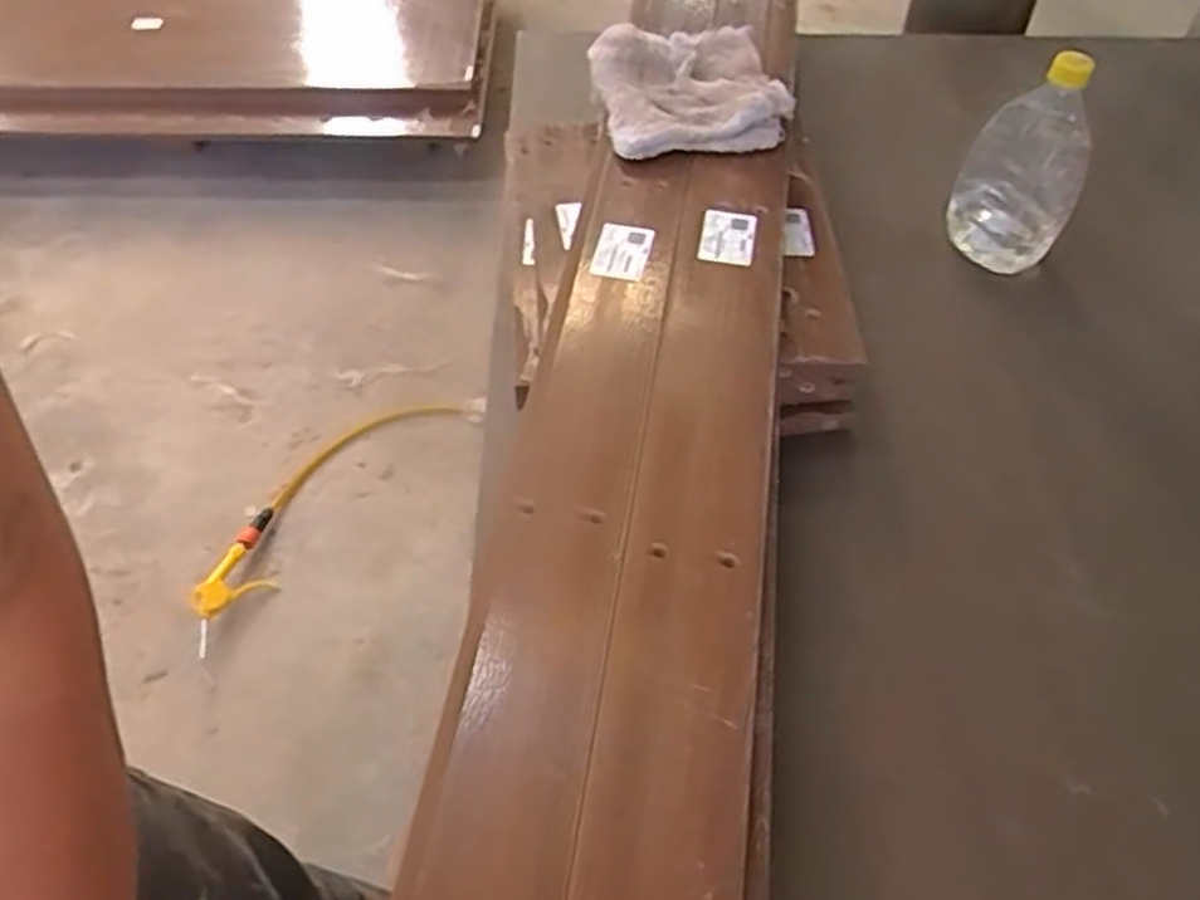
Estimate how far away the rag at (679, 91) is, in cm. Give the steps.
Opposite edges: (595, 91), (791, 92)
Physical span ≈ 17.5 cm
Span in pixels = √((791 − 595)² + (92 − 91)²) = 196 px
Focal length ≈ 950 px
Depth = focal length × physical span / span in pixels = 950 × 17.5 / 196 = 84.8 cm
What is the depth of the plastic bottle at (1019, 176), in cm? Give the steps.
Opposite edges: (1086, 53), (979, 267)
Physical span ≈ 22.0 cm
Span in pixels = √((1086 − 979)² + (267 − 53)²) = 239 px
Depth = focal length × physical span / span in pixels = 950 × 22.0 / 239 = 87.4 cm
